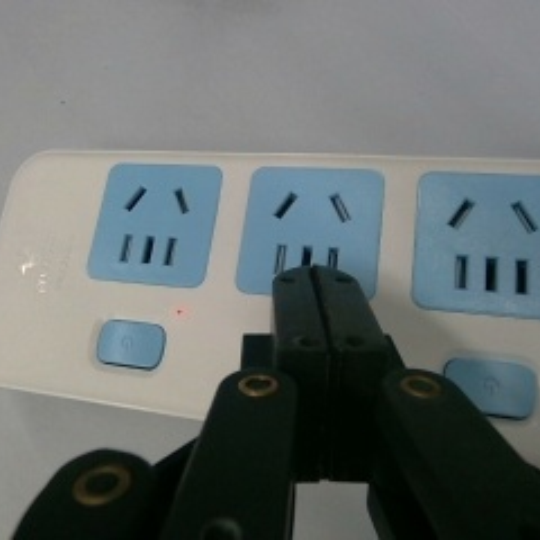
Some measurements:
**Camera directions only: what left/right, up/down and forward/back move takes the small blue button at (129, 347) to the power strip at (491, 248)? [inches]**
3.4 inches to the right, 1.0 inches up and 0.4 inches back

**Would you say the small blue button is narrower than 1 inch? Write 1 for yes and 0 for no.**
1

